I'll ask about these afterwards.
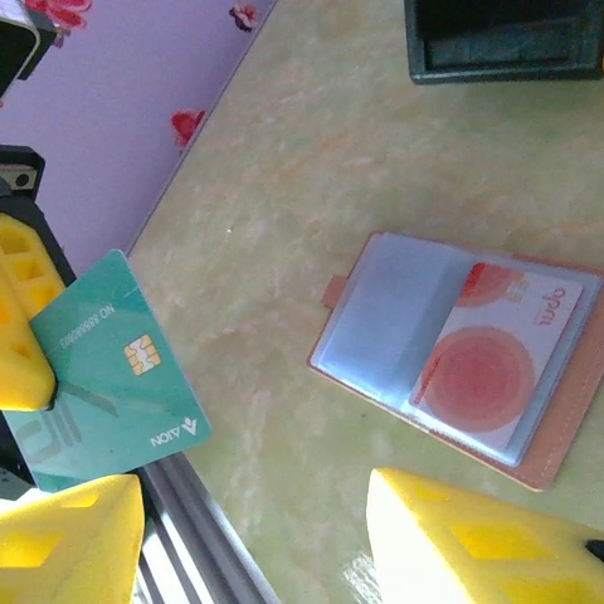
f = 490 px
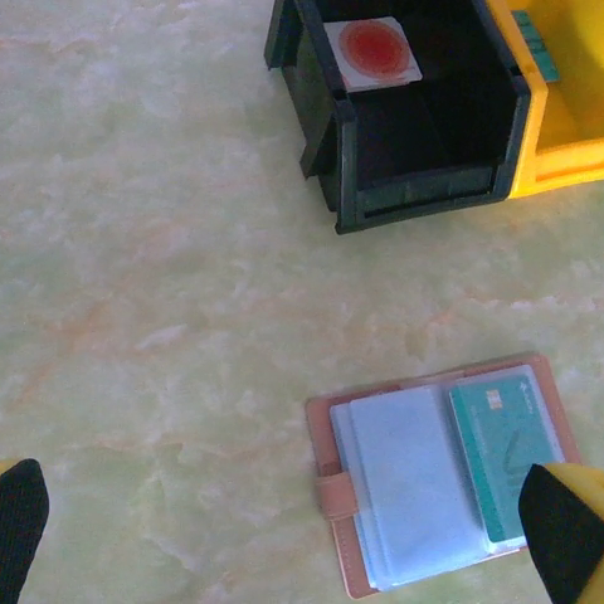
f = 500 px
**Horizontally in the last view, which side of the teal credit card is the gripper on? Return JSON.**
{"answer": "left"}

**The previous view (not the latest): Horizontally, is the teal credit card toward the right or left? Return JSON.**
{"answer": "left"}

